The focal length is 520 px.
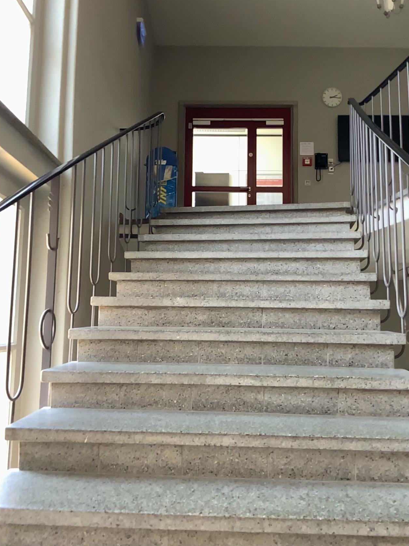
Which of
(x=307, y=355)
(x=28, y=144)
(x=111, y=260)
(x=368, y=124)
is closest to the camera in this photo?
(x=307, y=355)

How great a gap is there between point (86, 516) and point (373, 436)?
1.00 meters

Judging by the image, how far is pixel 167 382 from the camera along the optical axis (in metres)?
2.19

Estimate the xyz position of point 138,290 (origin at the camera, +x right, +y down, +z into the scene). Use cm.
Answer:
(-41, 10, 316)

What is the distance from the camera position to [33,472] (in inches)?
74.2

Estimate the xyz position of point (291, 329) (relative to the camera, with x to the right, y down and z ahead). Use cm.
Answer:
(43, 28, 257)

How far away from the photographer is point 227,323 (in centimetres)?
269

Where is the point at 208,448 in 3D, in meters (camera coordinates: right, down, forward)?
(0.01, 0.62, 1.85)

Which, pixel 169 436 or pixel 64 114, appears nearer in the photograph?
pixel 169 436

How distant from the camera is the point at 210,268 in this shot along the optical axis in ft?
10.5

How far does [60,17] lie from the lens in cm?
341

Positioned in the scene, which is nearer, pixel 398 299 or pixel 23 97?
pixel 398 299

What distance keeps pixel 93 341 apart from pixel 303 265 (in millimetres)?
1345

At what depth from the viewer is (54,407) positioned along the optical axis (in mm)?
2248

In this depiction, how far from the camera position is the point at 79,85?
3.71 metres

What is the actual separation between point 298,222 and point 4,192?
2.24 metres

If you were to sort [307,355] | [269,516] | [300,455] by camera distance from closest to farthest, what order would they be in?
[269,516], [300,455], [307,355]

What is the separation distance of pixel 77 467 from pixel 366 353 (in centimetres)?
137

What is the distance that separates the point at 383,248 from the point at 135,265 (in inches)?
59.8

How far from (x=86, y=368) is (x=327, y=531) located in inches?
48.1

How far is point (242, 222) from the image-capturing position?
13.6 feet

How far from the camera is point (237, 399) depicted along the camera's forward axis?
2186 millimetres
